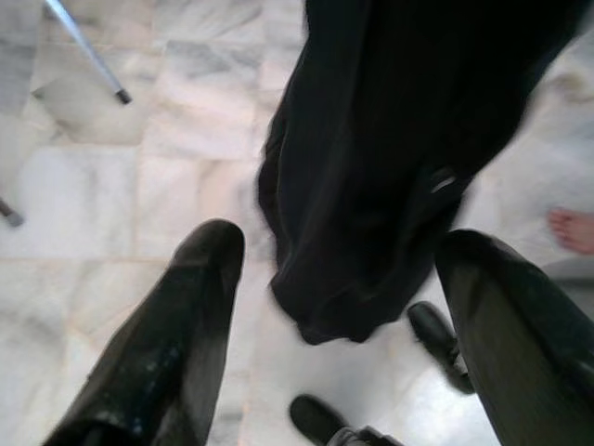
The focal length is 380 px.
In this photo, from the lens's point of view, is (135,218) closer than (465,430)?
No

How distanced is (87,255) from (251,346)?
1.339 feet

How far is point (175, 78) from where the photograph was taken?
3.132 feet

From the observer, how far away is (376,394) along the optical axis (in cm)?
69.9

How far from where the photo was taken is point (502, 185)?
0.880 m

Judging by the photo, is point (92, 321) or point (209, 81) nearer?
point (92, 321)

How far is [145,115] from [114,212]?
0.254m

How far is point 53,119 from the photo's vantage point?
917 mm

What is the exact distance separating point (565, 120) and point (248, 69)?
0.805 metres

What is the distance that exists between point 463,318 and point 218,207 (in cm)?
79.2

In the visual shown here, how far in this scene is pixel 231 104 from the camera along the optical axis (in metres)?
0.929

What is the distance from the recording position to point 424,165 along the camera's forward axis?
9.3cm

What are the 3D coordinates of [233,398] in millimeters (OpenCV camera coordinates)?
(-124, 327, 701)

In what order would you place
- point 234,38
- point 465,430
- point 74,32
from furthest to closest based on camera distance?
1. point 234,38
2. point 74,32
3. point 465,430

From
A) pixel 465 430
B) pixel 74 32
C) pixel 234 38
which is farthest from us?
pixel 234 38

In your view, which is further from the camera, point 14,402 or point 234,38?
point 234,38

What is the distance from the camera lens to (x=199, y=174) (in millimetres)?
871

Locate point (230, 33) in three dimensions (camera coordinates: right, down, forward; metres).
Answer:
(-0.185, -0.506, 1.003)

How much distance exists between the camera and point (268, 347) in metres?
0.731

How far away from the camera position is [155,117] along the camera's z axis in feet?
3.011

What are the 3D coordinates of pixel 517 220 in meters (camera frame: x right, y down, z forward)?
(0.496, -0.005, 0.855)

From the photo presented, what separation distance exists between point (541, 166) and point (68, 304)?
1105 millimetres

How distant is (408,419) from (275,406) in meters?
0.246
